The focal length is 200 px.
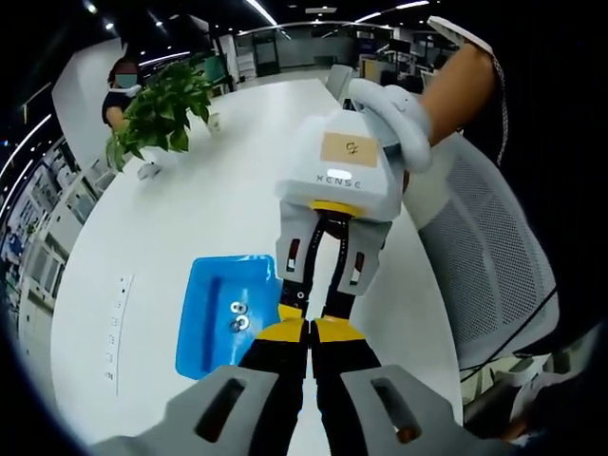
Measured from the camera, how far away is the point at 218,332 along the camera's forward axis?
23.3cm

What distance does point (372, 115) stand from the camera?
0.290 feet

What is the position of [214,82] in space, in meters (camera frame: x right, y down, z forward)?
(-0.794, -1.239, 1.215)

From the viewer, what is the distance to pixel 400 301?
245 millimetres

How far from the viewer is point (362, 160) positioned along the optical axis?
8.3cm

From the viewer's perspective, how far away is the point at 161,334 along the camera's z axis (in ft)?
0.737

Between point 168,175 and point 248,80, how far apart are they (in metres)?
6.256

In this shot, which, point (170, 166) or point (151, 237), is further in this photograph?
point (170, 166)

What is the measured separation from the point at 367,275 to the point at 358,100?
0.122m

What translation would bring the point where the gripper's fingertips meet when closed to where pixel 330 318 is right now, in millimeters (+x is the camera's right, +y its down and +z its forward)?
(14, 14, 35)

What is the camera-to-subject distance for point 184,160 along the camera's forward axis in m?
0.571

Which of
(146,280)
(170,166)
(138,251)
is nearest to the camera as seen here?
(146,280)

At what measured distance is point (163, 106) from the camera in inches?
13.27

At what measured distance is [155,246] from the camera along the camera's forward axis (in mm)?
341

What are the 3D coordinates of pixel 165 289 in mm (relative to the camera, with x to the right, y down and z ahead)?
(-252, 107, 278)

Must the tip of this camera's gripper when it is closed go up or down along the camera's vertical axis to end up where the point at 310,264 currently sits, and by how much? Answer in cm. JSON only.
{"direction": "up", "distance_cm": 3.0}

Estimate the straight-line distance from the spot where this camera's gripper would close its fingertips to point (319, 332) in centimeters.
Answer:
2.5

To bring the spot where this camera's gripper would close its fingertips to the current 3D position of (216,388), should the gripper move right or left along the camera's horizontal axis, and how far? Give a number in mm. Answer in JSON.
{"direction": "left", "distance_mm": 32}

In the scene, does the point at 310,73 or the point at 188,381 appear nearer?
the point at 188,381

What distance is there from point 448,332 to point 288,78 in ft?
17.597

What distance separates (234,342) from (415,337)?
0.792 ft

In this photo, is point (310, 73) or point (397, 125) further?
point (310, 73)

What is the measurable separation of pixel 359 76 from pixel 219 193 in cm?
516.6

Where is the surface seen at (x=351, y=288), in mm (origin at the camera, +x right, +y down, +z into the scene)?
(34, 46, 149)

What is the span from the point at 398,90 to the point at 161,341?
0.399 meters

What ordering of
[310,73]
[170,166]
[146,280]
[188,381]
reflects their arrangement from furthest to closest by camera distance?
[310,73]
[170,166]
[146,280]
[188,381]

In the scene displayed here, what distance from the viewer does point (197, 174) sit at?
495 mm
